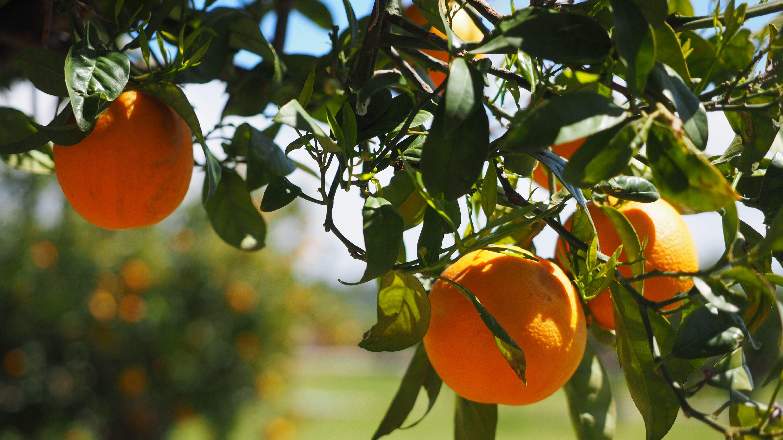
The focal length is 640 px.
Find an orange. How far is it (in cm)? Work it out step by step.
Position in the image: (523, 319)
Opposite edges: (429, 327), (586, 329)
Span in the image = √((586 - 429)² + (329 - 327)²) = 157 px
Real span ≈ 7.8 cm
Depth = focal length × real span / span in the image = 640 × 7.8 / 157 = 31.8 cm
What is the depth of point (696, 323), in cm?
23.4
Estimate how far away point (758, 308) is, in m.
0.275
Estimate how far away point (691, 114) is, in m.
0.215
